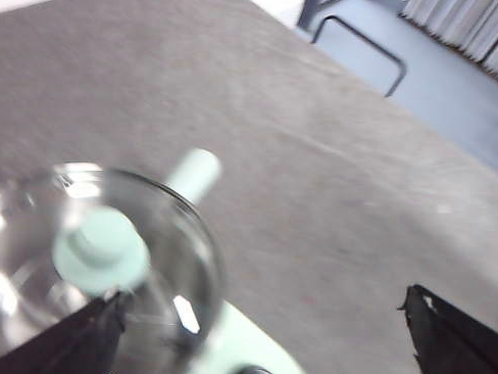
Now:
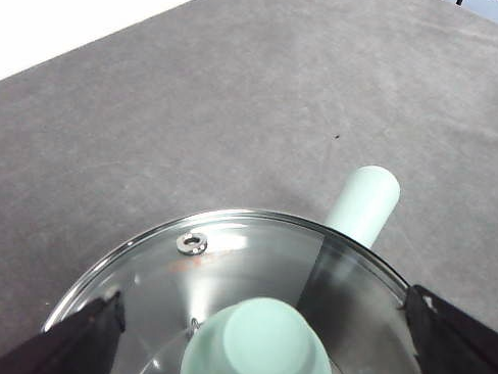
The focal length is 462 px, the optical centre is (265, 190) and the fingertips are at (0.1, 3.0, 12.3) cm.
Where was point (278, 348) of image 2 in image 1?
[113, 234]
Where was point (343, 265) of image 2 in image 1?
[168, 209]
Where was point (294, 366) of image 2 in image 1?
[122, 245]
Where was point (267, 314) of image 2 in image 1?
[110, 218]
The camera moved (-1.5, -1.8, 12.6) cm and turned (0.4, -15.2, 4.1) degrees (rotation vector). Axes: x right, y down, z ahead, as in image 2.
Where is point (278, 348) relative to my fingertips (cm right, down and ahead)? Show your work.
Same point in image 1: (113, 234)
Lens distortion: small
Corrected for the turn = (113, 234) rotated by (-0.4, 15.2, -4.1) degrees = (244, 241)
Shift in y = 241 - 348 = -107 px
Pixels from centre = 241 - 190 = 51 px
Depth = (focal length × move down - pixels from centre × move ahead) / shift = (462 × (-1.8) - 51 × 12.6) / (-107) = (-831.6 - 642.6) / (-107) = -1474.2 / (-107) = 13.8 cm
Right of the camera = (x - centre x) × depth / focal length = (278 - 265) × 13.8 / 462 = 0.4 cm
Down from the camera = (y - centre y) × depth / focal length = (348 - 190) × 13.8 / 462 = 4.7 cm
Offset = (right, down, depth) - fingertips = (0.4, 4.7, 13.8) - (0.1, 3.0, 12.3) = (0.3, 1.7, 1.5) cm
Would closing now pinch that exact spot? no
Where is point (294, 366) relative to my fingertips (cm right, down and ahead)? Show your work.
Same point in image 1: (122, 245)
Lens distortion: small
Corrected for the turn = (122, 245) rotated by (-0.4, 15.2, -4.1) degrees = (253, 251)
Shift in y = 251 - 366 = -115 px
Pixels from centre = 251 - 190 = 61 px
Depth = (focal length × move down - pixels from centre × move ahead) / shift = (462 × (-1.8) - 61 × 12.6) / (-115) = (-831.6 - 768.6) / (-115) = -1600.2 / (-115) = 13.9 cm
Right of the camera = (x - centre x) × depth / focal length = (294 - 265) × 13.9 / 462 = 0.9 cm
Down from the camera = (y - centre y) × depth / focal length = (366 - 190) × 13.9 / 462 = 5.3 cm
Offset = (right, down, depth) - fingertips = (0.9, 5.3, 13.9) - (0.1, 3.0, 12.3) = (0.8, 2.3, 1.6) cm
Would closing now pinch that exact spot? no
